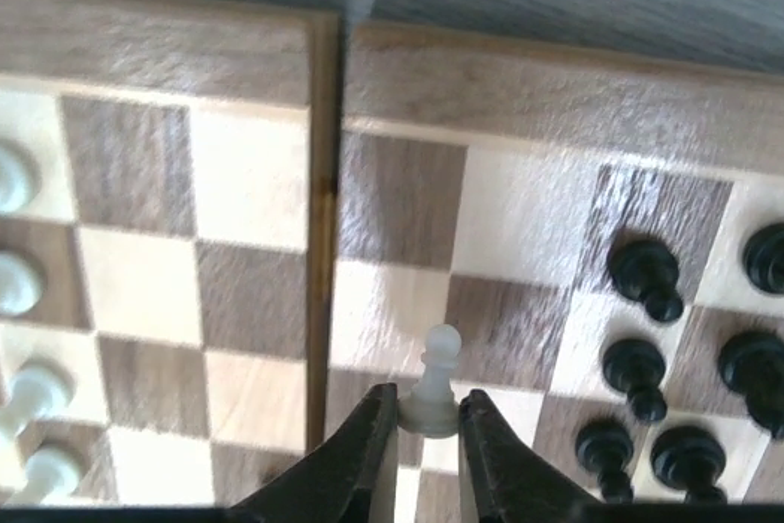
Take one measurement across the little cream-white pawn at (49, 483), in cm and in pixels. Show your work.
Real size ~ 1.4 cm
Opposite edges: (24, 471), (69, 494)
Apparent size = sqrt((69 - 24)**2 + (494 - 471)**2) = 51 px
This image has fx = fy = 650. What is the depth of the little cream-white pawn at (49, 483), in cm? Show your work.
Distance from the camera = focal length * real size / apparent size = 650 * 1.4 / 51 = 17.8 cm
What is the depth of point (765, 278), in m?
0.145
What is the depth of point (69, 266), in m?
0.162
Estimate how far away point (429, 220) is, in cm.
15.1
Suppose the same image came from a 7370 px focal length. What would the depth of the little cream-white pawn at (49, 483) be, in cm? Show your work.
Distance from the camera = focal length * real size / apparent size = 7370 * 1.4 / 51 = 202.3 cm
